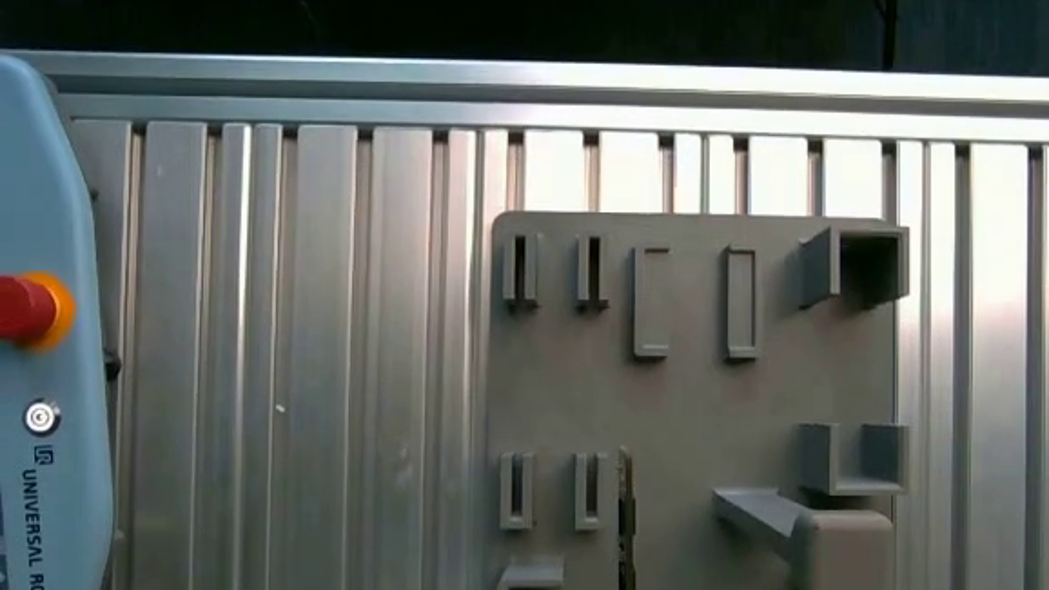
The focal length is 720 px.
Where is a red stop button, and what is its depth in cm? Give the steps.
Position in the image: (39, 305)
Endpoints: (29, 280), (29, 342)
Size in pixels = 342 - 280 = 62 px
Real size ≈ 2.8 cm
Depth = focal length · real size / size in pixels = 720 · 2.8 / 62 = 32.5 cm
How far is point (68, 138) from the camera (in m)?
0.34
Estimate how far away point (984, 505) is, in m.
0.38
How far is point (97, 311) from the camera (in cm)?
33.7
